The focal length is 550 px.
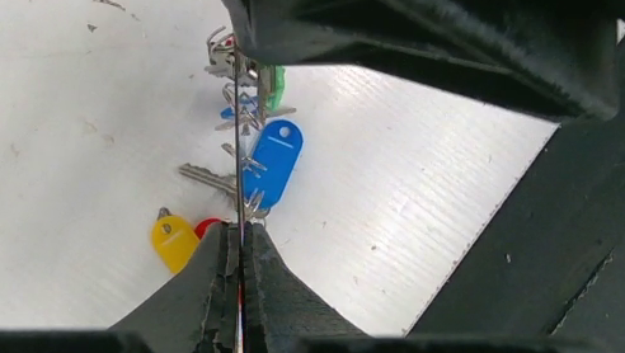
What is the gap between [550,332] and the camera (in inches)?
12.18

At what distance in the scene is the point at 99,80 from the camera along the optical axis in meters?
0.290

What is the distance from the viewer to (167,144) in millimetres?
293

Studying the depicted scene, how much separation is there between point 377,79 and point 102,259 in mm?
178

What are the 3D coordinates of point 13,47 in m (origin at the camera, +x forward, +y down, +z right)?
(0.286, -0.071, -0.165)

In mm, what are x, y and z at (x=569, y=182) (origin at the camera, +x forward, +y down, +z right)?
(308, 3, 135)

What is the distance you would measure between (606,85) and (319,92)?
22.3 cm

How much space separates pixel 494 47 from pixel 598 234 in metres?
0.275

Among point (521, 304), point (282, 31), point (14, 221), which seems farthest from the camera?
point (521, 304)

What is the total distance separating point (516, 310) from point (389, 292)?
2.68 inches

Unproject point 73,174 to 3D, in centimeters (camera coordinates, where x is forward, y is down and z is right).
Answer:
(29.0, -0.1, -13.1)

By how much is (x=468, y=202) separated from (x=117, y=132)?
19.2 centimetres

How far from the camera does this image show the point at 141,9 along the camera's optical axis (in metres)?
0.291

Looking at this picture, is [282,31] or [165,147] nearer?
[282,31]

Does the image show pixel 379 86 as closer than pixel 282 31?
No

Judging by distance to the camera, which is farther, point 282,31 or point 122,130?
point 122,130

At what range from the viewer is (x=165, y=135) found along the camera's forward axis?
11.52 inches

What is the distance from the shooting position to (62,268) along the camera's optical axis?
290 mm

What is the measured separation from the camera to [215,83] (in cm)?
29.4

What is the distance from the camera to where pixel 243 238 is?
5.09 inches

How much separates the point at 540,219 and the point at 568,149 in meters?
0.040

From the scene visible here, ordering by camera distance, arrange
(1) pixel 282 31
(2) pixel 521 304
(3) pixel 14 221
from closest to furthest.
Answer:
(1) pixel 282 31, (3) pixel 14 221, (2) pixel 521 304

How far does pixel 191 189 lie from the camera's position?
0.294 metres
